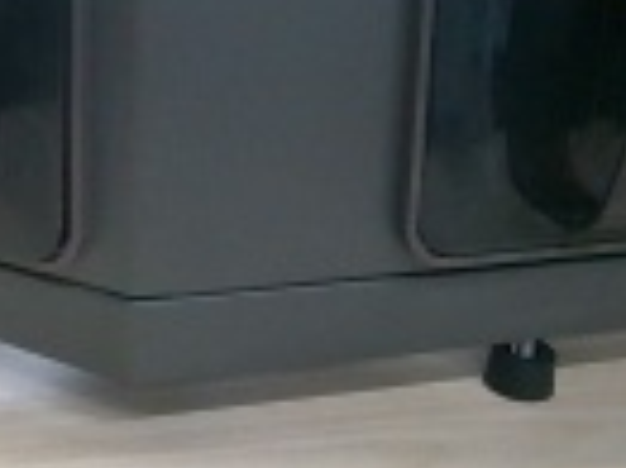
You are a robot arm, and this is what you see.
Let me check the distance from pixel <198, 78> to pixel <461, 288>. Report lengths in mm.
72 mm
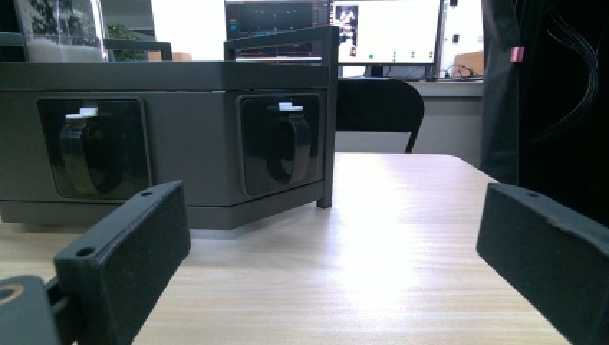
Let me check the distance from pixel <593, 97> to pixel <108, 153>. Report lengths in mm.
1460 mm
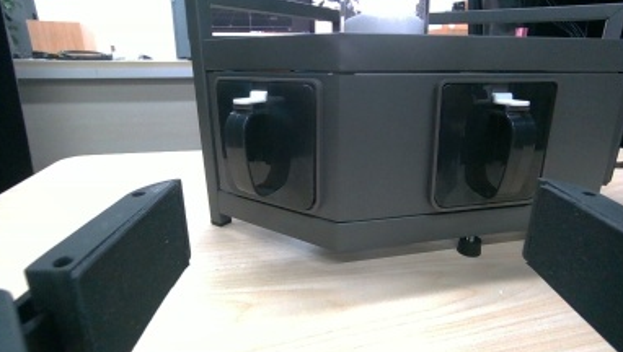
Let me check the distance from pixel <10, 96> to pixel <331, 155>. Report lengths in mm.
1399 mm
